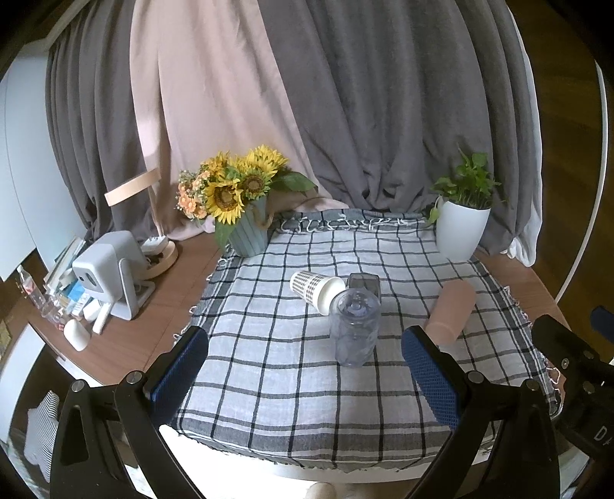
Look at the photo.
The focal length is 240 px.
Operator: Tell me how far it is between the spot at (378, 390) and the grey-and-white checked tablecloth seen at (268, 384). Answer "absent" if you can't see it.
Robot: 16.5 centimeters
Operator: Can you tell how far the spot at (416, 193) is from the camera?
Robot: 60.1 centimeters
